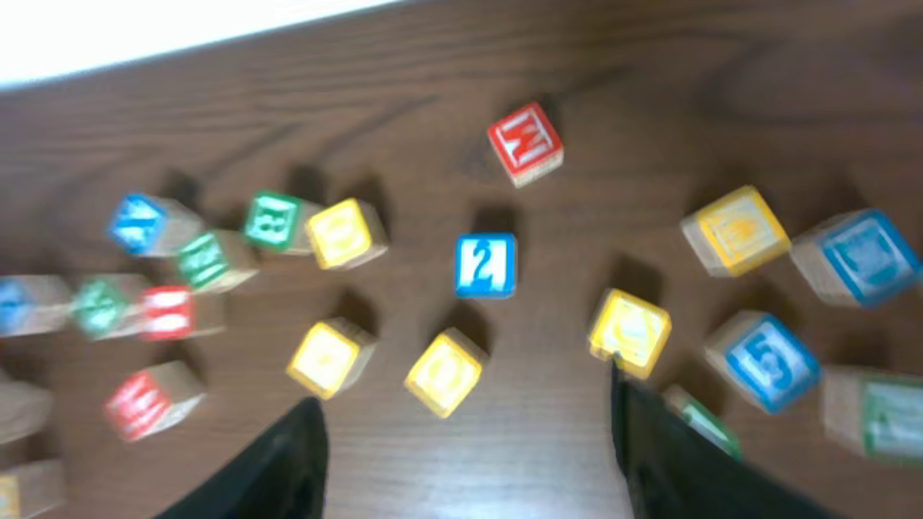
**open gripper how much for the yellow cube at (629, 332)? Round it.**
Somewhere near 0.03 metres.

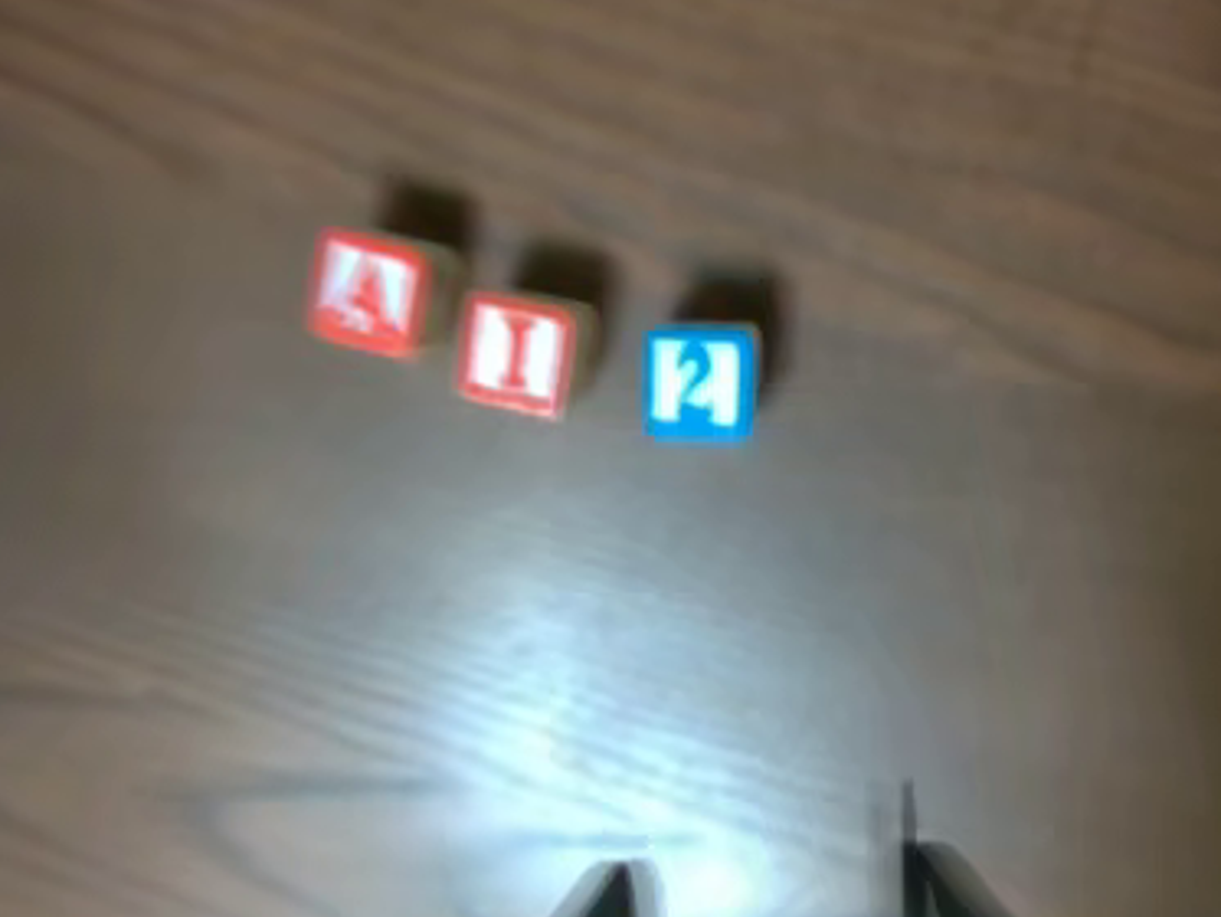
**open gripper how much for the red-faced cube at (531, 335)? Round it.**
Somewhere near 0.03 metres.

